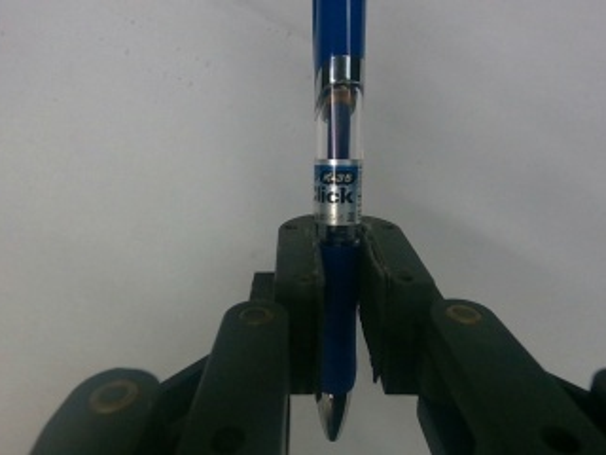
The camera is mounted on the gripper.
[INFO] proximity winner point (33,182) vs the blue pen @ (338,143): The blue pen @ (338,143).
[INFO] point (6,133) or point (334,171) in front: Point (334,171).
[INFO] distance from camera to point (247,143): 14.2 cm.
[INFO] depth of point (101,114): 14.3 cm.
[INFO] point (470,203) depth (from camera): 14.1 cm.
[INFO] measured depth of point (432,372): 6.7 cm.
